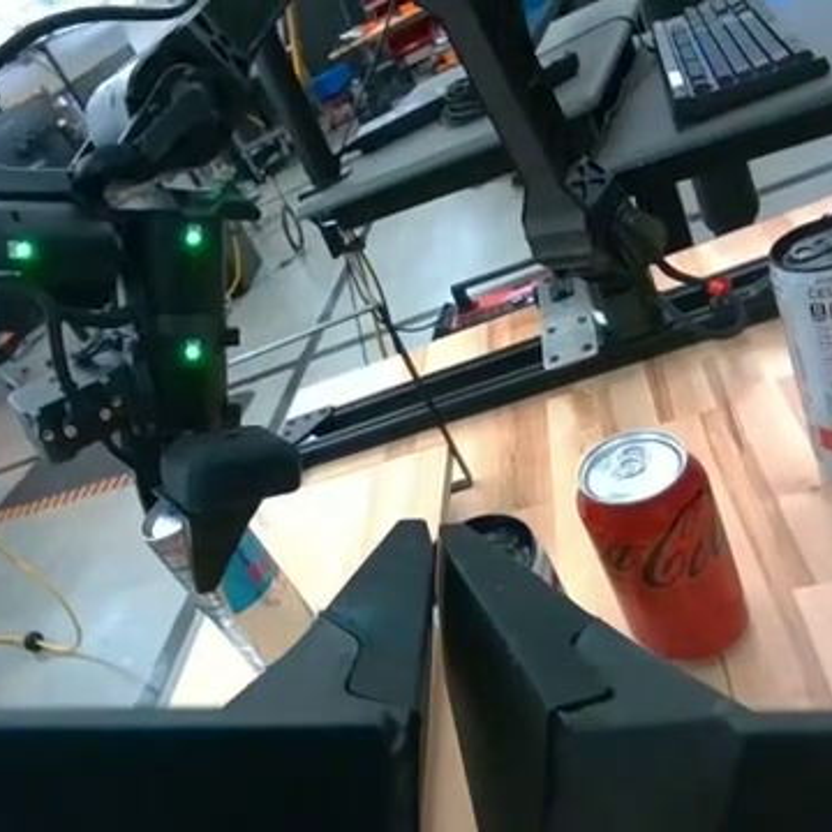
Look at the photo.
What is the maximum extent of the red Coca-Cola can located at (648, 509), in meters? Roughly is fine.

0.13 m

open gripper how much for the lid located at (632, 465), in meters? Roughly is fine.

0.05 m

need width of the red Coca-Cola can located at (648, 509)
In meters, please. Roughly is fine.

0.06 m

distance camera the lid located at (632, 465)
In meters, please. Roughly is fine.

0.38 m

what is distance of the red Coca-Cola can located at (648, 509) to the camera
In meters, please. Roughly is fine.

0.36 m

